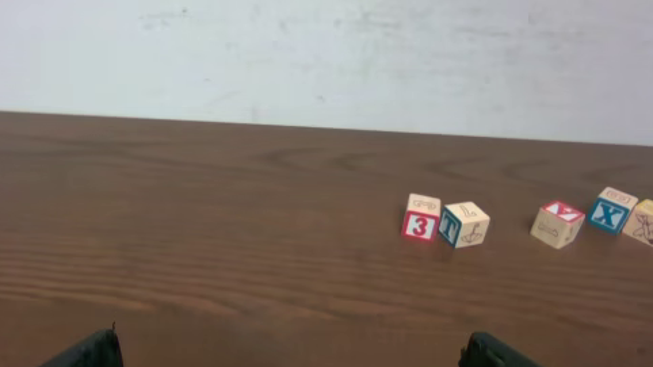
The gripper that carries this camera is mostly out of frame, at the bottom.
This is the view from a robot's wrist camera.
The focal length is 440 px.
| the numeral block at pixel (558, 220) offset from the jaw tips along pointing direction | 0.277 m |
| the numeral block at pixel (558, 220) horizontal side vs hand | right |
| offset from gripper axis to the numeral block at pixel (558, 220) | 0.241 m to the right, then 0.119 m down |
